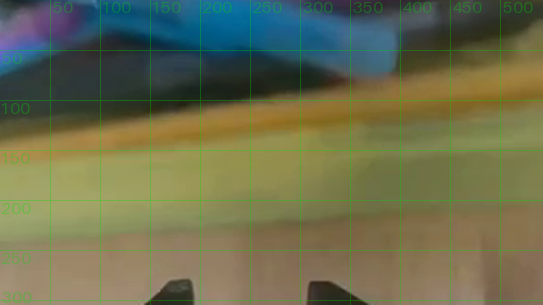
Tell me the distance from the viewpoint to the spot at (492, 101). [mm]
around 108 millimeters
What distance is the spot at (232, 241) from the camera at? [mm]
around 129 millimeters
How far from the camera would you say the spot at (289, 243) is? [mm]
around 126 millimeters
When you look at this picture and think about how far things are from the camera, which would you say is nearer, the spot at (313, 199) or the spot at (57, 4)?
the spot at (313, 199)
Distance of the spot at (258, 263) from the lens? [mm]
around 126 millimeters
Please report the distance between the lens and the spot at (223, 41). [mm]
around 126 millimeters
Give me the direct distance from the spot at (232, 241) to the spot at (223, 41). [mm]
around 42 millimeters
